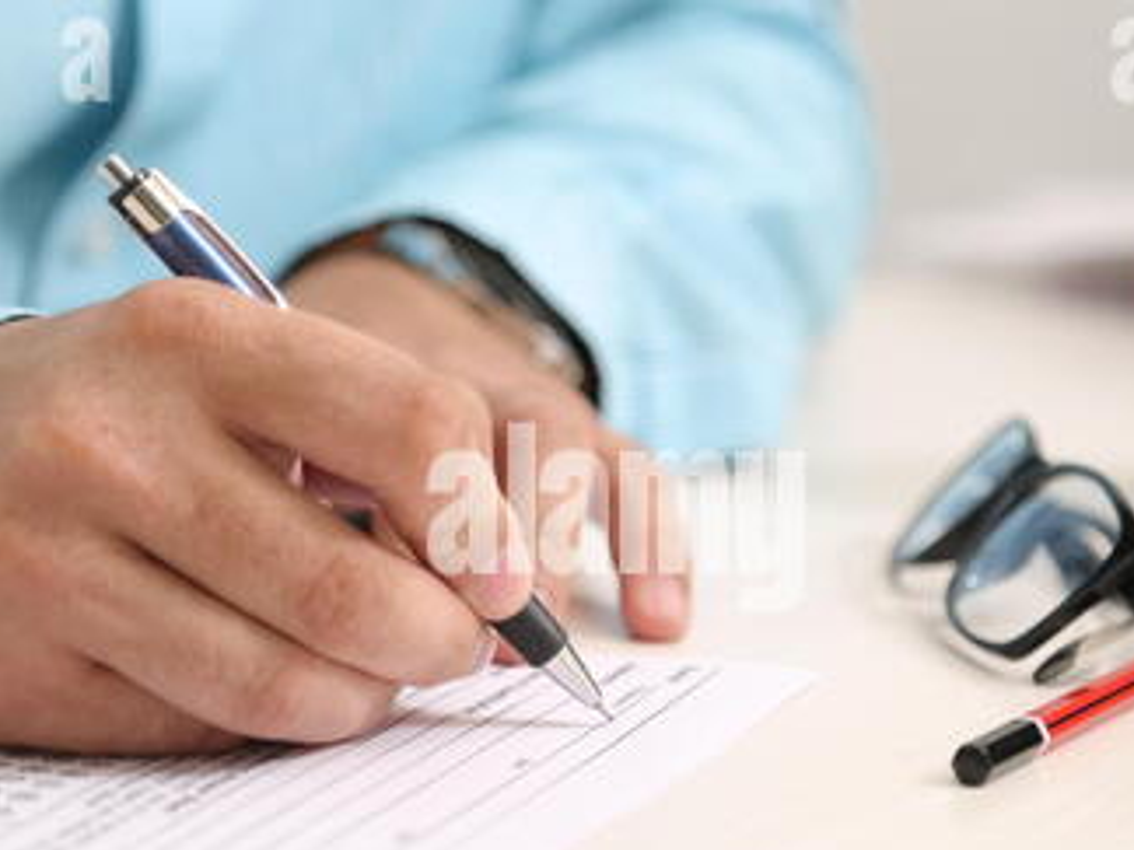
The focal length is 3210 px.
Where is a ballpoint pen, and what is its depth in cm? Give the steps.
Position in the image: (243, 274)
Edges: (117, 162), (607, 715)
Size in pixels = sqrt((607 - 117)^2 + (715 - 162)^2) = 739 px
True size ≈ 15.0 cm
Depth = focal length * true size / size in pixels = 3210 * 15.0 / 739 = 65.2 cm
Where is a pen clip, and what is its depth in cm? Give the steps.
Position in the image: (236, 257)
Edges: (187, 201), (285, 306)
Size in pixels = sqrt((285 - 187)^2 + (306 - 201)^2) = 144 px
True size ≈ 3.0 cm
Depth = focal length * true size / size in pixels = 3210 * 3.0 / 144 = 66.9 cm
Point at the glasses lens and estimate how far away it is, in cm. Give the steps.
Position in the image: (1034, 557)
Edges: (964, 627), (1107, 491)
Size in pixels = sqrt((1107 - 964)^2 + (627 - 491)^2) = 197 px
True size ≈ 4.6 cm
Depth = focal length * true size / size in pixels = 3210 * 4.6 / 197 = 75.0 cm
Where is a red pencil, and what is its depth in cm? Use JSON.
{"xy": [1114, 690], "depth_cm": 66.6}
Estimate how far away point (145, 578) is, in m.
0.626
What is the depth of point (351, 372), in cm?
61.8
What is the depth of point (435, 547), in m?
0.627
